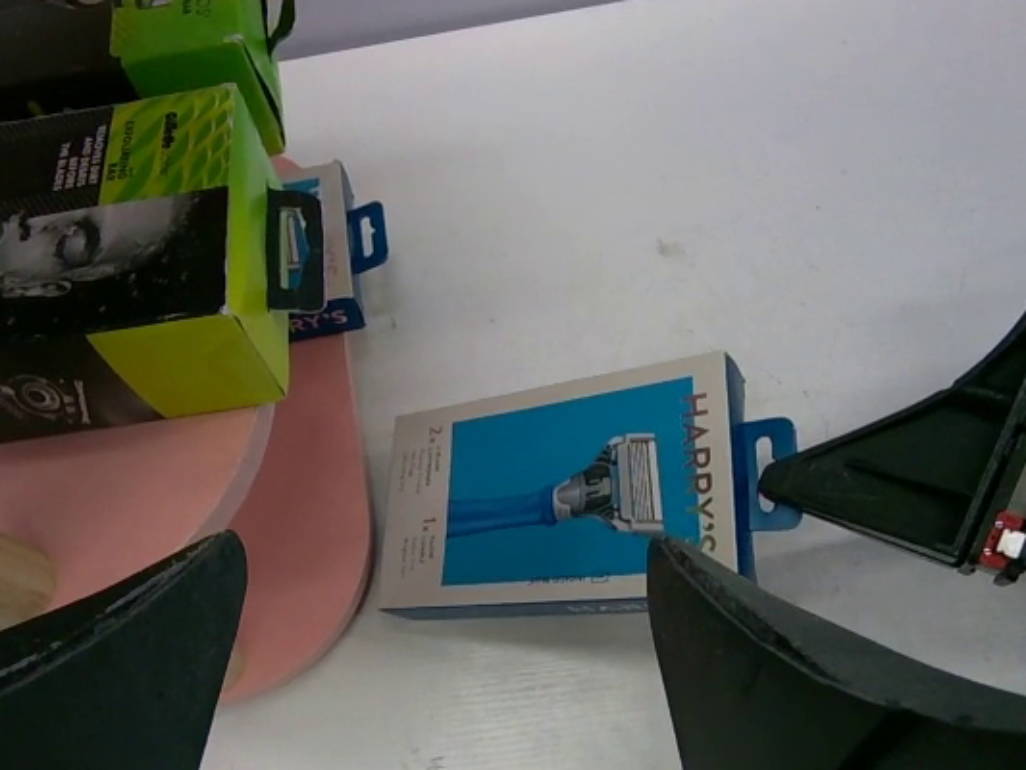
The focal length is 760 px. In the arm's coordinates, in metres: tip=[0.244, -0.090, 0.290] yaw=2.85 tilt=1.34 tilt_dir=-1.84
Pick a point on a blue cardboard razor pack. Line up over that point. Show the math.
Blue cardboard razor pack: pixel (530, 499)
Going straight down, the gripper lands at: (513, 723)
Offset right in the image ≈ 0.013 m
Offset up in the image ≈ 0.094 m
Image right, in the arm's axes = (cos(yaw), sin(yaw)) = (cos(2.85), sin(2.85)) = (-0.958, 0.287)
Image up, in the arm's axes = (-sin(yaw), cos(yaw)) = (-0.287, -0.958)
Move = offset right · image right + offset up · image up = 0.013 · (-0.958, 0.287) + 0.094 · (-0.287, -0.958) = (-0.039, -0.086) m
Goal = tip + move = (0.244, -0.090) + (-0.039, -0.086) = (0.205, -0.176) m
Distance to move = √((-0.039)² + (-0.086)²) = 0.094 m
Lined up already (within 0.02 m)? 0.094 ≥ 0.02, so no
